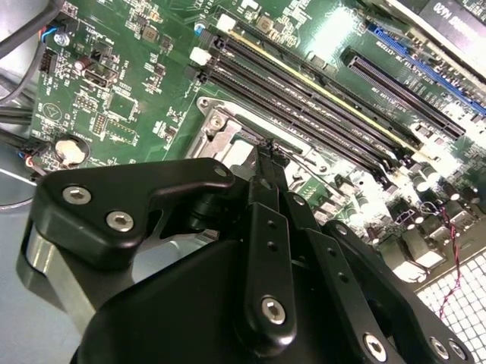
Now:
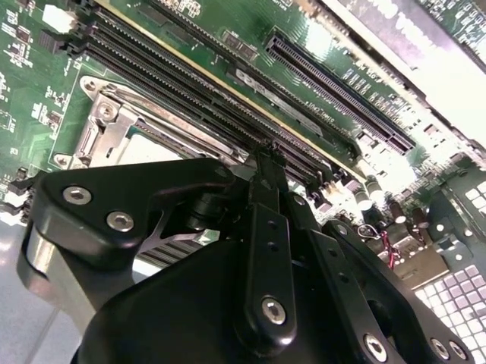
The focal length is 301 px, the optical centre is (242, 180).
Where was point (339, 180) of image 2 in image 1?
[403, 166]
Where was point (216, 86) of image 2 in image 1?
[305, 97]
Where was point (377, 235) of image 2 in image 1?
[436, 211]
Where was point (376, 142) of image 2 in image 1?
[431, 132]
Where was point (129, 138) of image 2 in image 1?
[232, 144]
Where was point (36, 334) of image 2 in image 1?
hidden
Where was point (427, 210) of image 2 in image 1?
[475, 190]
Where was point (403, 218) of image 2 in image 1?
[457, 196]
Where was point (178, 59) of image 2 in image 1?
[276, 77]
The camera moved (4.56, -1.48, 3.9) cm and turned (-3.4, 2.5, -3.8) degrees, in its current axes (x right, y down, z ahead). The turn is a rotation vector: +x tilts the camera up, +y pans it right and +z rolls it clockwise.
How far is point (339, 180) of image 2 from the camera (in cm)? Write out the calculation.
Match in image 1: (403, 166)
Lens distortion: small
Without the rotation = (403, 166) rotated by (3.4, -2.5, 3.8) degrees = (388, 159)
Parallax in x = 388 - 339 = 49 px
Pixels from centre = 388 - 242 = 146 px
Depth = (focal length * move right - pixels from centre * move ahead) / parallax = (301 * 4.56 - 146 * 3.9) / 49 = (1372.56 - 569.4) / 49 = 803.16 / 49 = 16.4 cm
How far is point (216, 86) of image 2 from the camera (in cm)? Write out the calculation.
Match in image 1: (305, 97)
Lens distortion: small
Without the rotation = (305, 97) rotated by (3.4, -2.5, 3.8) degrees = (298, 82)
Parallax in x = 298 - 216 = 82 px
Pixels from centre = 298 - 242 = 56 px
Depth = (focal length * move right - pixels from centre * move ahead) / parallax = (301 * 4.56 - 56 * 3.9) / 82 = (1372.56 - 218.4) / 82 = 1154.16 / 82 = 14.1 cm
